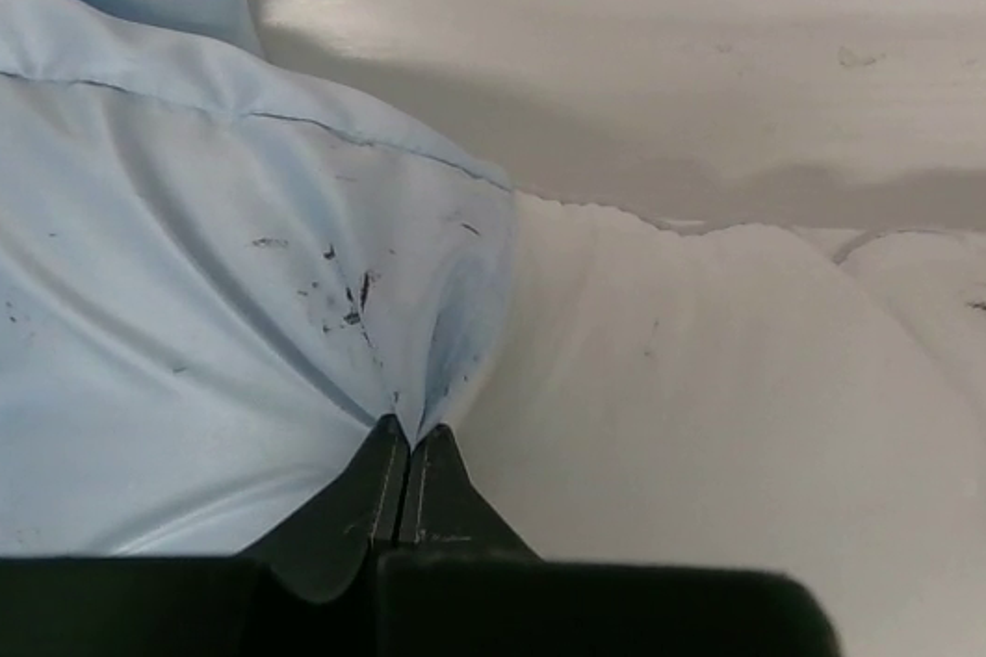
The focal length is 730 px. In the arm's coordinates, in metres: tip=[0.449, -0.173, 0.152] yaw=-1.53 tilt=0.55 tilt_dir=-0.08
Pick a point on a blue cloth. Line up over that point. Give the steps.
Blue cloth: at (156, 262)
Going straight down, the gripper lands at: (400, 281)
Error right in the image ≈ -0.065 m
Error up in the image ≈ 0.024 m
Image right, in the arm's axes = (cos(yaw), sin(yaw)) = (cos(-1.53), sin(-1.53)) = (0.041, -0.999)
Image up, in the arm's axes = (-sin(yaw), cos(yaw)) = (0.999, 0.041)
Move = error right · image right + error up · image up = -0.065 · (0.041, -0.999) + 0.024 · (0.999, 0.041) = (0.021, 0.066) m
Target = tip + move = (0.449, -0.173) + (0.021, 0.066) = (0.470, -0.107) m
Distance to move = √(0.021² + 0.066²) = 0.069 m
Lined up to begin with (within 0.02 m)? 0.069 ≥ 0.02, so no
